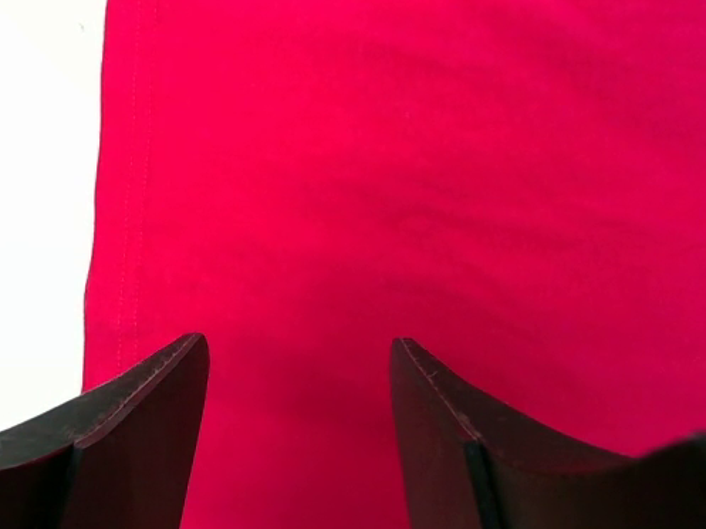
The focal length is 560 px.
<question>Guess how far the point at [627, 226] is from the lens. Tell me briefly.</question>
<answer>The estimated depth of the point at [627, 226] from the camera is 208 mm.</answer>
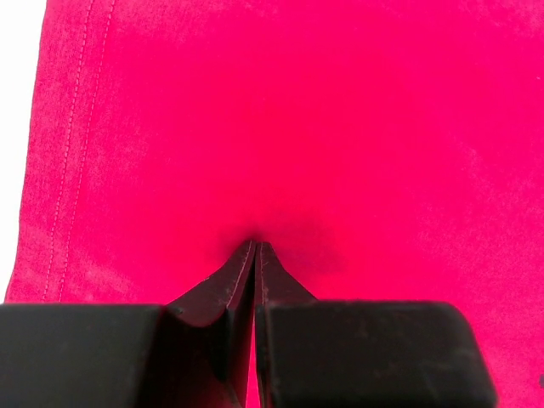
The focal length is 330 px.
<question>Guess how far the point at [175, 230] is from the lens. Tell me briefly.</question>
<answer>The estimated depth of the point at [175, 230] from the camera is 151 mm.</answer>
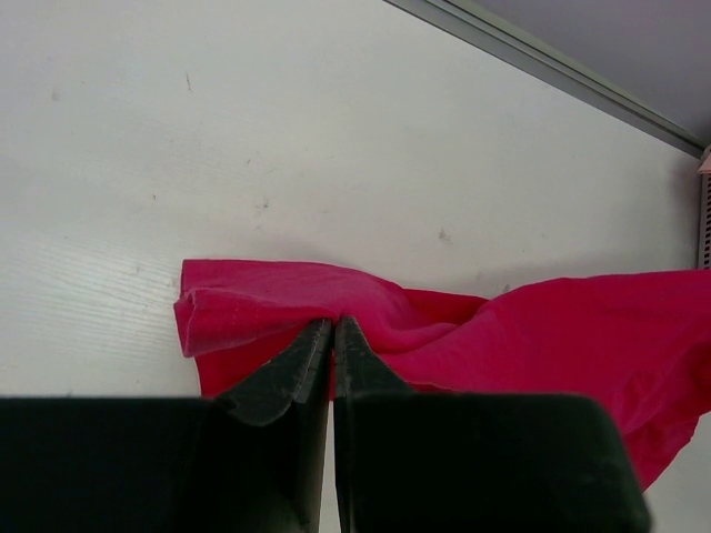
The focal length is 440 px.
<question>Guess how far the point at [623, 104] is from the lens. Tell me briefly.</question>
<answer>The estimated depth of the point at [623, 104] from the camera is 629 mm.</answer>
